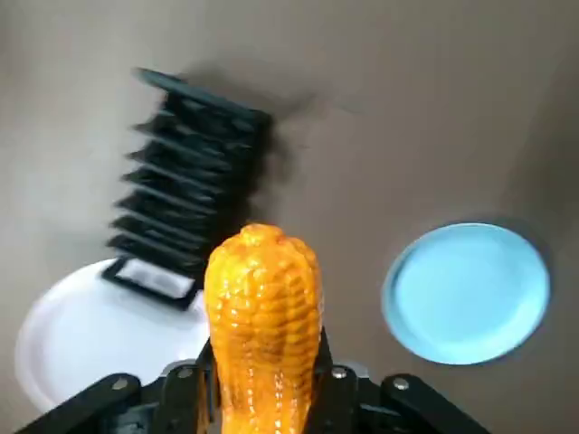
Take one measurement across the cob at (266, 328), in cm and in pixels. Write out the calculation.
Actual size ≈ 3.8 cm
Edge pixels: (210, 328), (321, 328)
Apparent size = 321 - 210 = 111 px
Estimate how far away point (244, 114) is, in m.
0.330
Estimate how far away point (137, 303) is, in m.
0.419
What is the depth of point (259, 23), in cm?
36.6
